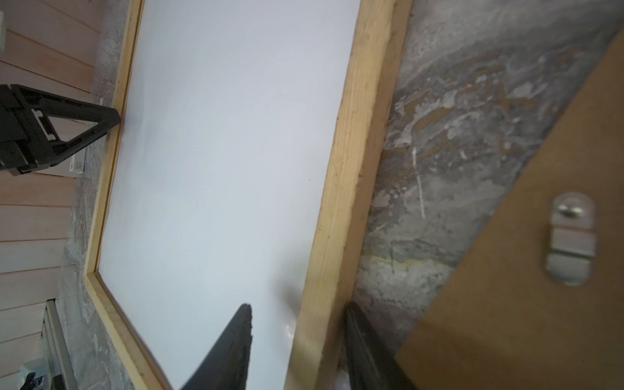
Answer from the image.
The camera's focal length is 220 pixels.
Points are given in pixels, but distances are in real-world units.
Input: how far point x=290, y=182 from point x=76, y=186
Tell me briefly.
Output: approx 55.0 cm
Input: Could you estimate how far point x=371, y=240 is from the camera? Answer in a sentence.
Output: I'd estimate 9.5 cm.
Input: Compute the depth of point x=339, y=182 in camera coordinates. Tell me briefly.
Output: 8.8 cm.
